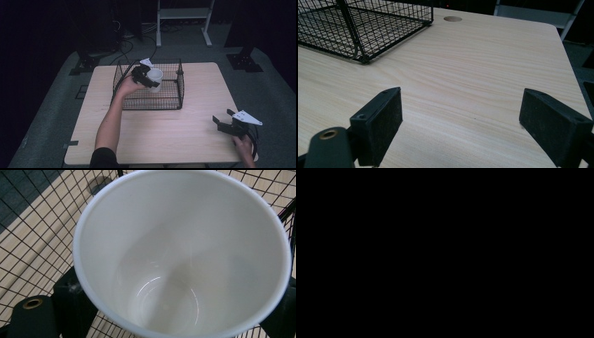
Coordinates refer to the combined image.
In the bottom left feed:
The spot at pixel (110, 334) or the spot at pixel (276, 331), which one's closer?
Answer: the spot at pixel (276, 331)
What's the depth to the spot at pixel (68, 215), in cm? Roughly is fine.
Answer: 30 centimetres
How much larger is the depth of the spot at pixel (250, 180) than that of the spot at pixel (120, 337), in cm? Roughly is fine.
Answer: 11 centimetres
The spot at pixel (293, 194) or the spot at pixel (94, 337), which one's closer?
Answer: the spot at pixel (94, 337)
